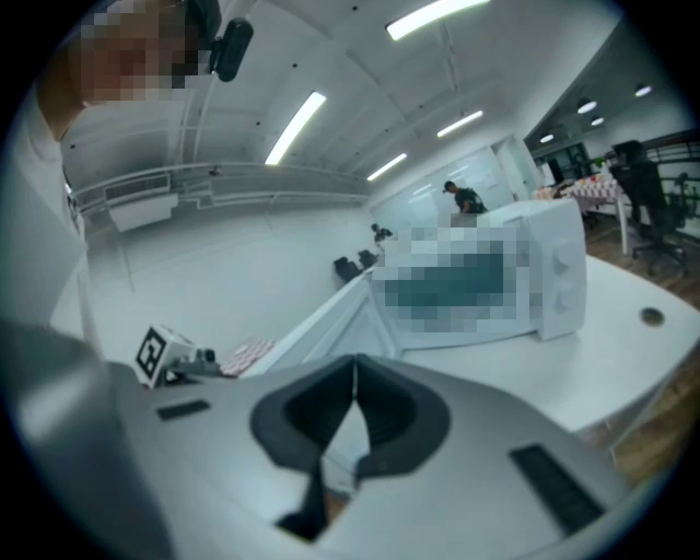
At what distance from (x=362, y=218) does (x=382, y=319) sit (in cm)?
556.6

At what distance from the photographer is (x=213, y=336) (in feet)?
6.65

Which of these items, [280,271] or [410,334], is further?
[280,271]

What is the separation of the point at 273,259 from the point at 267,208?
1212mm

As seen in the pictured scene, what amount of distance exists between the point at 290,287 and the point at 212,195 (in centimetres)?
213.1

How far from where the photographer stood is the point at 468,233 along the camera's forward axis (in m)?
0.27

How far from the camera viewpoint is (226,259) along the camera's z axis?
2456mm

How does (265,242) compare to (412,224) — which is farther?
(412,224)

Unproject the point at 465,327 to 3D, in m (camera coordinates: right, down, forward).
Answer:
(0.270, 0.128, 0.344)

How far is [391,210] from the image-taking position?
5.47m

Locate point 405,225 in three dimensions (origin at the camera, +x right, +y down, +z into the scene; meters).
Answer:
(1.760, -1.681, 5.365)

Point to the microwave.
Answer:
(547, 288)

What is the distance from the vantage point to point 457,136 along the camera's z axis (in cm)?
345.5

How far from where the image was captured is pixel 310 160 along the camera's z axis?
3.70 metres

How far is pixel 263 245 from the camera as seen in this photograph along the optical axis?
298.8 centimetres

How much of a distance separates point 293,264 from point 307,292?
67.8 centimetres

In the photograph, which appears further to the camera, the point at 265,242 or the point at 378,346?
the point at 265,242

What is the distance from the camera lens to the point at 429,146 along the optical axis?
13.194 ft
